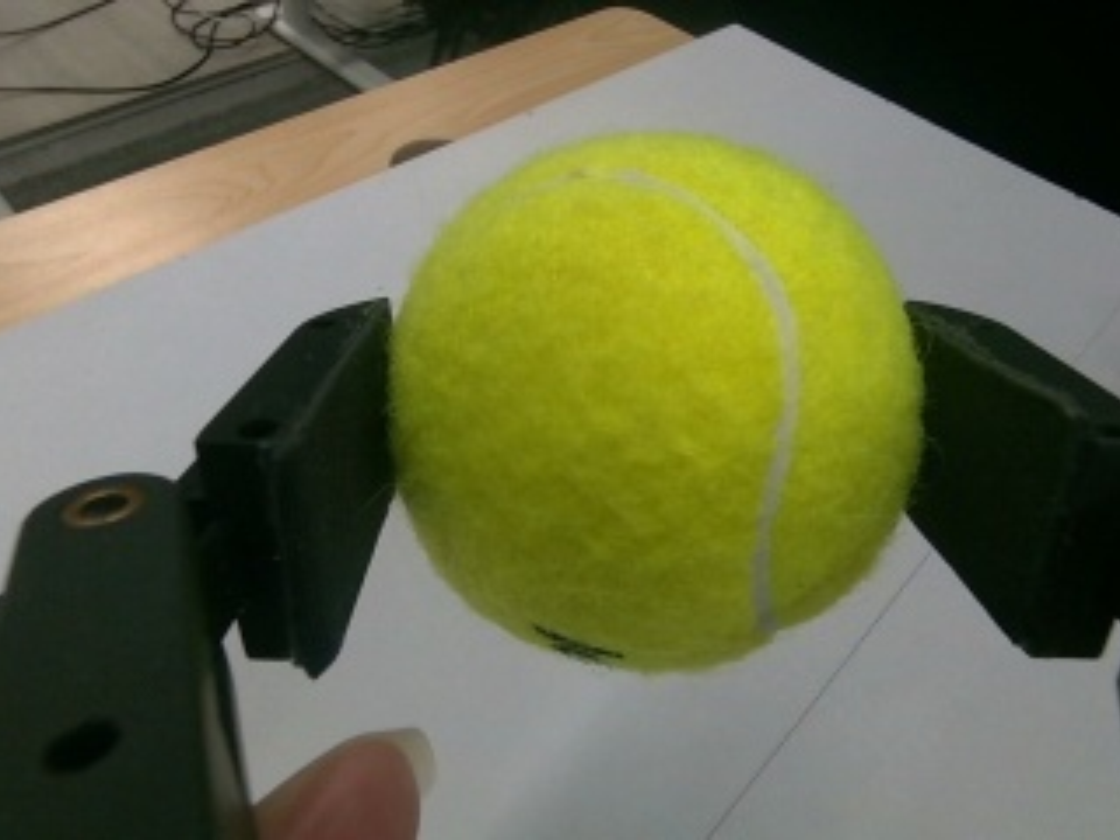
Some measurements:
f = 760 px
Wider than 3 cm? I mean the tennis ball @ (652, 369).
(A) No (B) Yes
B
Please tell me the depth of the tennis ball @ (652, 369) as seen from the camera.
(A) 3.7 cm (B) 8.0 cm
B
